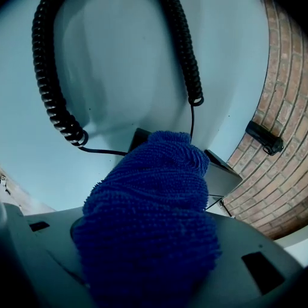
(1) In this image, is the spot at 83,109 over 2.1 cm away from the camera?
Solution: yes
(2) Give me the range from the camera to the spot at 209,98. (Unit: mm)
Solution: Somewhere near 111 mm.
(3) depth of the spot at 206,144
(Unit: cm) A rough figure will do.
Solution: 19 cm or so.
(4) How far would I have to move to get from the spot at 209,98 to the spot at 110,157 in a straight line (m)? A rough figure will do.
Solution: Approximately 0.15 m.
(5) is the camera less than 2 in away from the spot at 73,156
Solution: no
